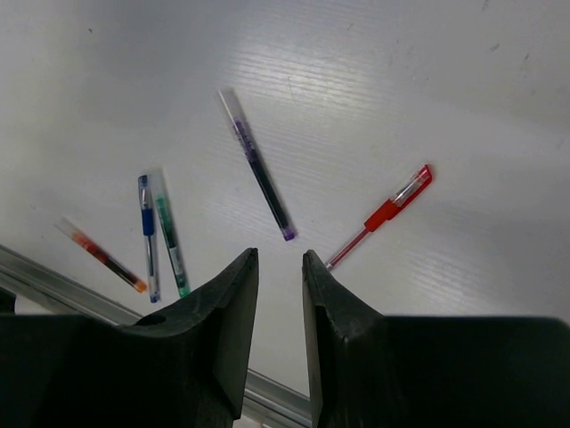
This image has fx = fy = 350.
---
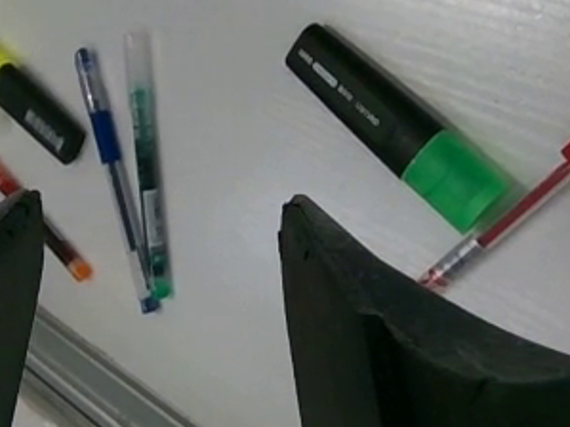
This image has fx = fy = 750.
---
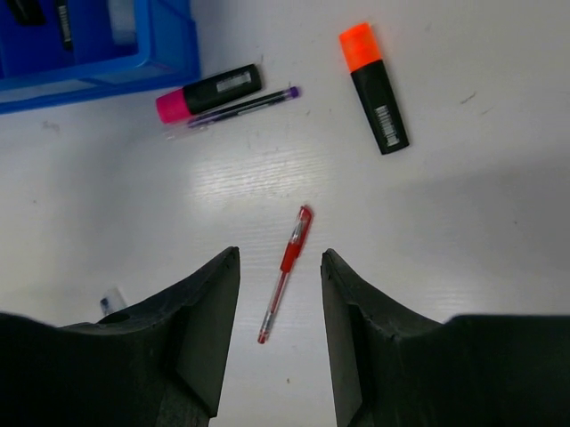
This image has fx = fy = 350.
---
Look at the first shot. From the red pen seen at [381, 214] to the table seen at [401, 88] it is 9.3 centimetres.
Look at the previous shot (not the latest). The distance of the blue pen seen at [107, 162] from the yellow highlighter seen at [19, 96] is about 7.5 centimetres.
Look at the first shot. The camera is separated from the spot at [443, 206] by 25.9 centimetres.
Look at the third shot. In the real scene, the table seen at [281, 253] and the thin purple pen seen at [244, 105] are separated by 14.3 centimetres, point to point.
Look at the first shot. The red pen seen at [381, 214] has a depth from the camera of 27.3 centimetres.
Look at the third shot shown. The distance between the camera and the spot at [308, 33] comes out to 30.1 centimetres.
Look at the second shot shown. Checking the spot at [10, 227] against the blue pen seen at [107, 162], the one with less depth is the spot at [10, 227].
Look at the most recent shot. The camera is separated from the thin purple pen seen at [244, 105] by 32.0 centimetres.
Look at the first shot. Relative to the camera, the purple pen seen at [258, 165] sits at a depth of 30.3 centimetres.
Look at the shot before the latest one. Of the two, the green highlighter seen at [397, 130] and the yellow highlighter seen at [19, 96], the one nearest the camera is the green highlighter.
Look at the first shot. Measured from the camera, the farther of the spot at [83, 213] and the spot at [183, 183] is the spot at [83, 213].
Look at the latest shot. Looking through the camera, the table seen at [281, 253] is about 34.0 centimetres away.
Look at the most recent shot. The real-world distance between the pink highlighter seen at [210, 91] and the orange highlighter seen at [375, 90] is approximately 14.7 centimetres.
